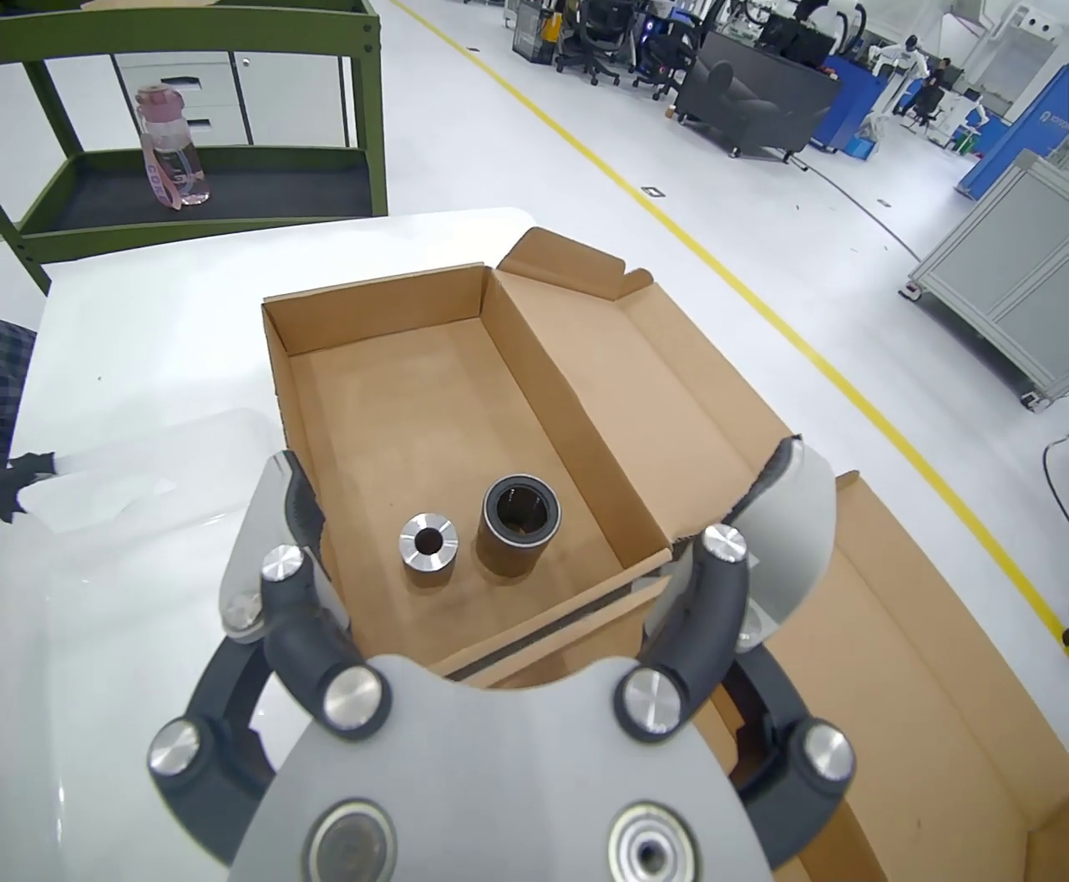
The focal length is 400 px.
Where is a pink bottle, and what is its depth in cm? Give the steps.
Pixel: (172, 164)
Endpoints: (150, 86), (185, 205)
Span in the image = sqrt((185 - 150)^2 + (205 - 86)^2) = 124 px
True span: about 21.2 cm
Distance = focal length * true span / span in the image = 400 * 21.2 / 124 = 68.4 cm
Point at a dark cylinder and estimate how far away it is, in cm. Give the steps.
Pixel: (521, 509)
Endpoints: (483, 504), (545, 545)
Span in the image = sqrt((545 - 483)^2 + (545 - 504)^2) = 74 px
True span: about 4.7 cm
Distance = focal length * true span / span in the image = 400 * 4.7 / 74 = 25.4 cm
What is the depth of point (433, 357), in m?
0.408
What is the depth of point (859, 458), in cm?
118.4
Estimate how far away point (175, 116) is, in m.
0.686
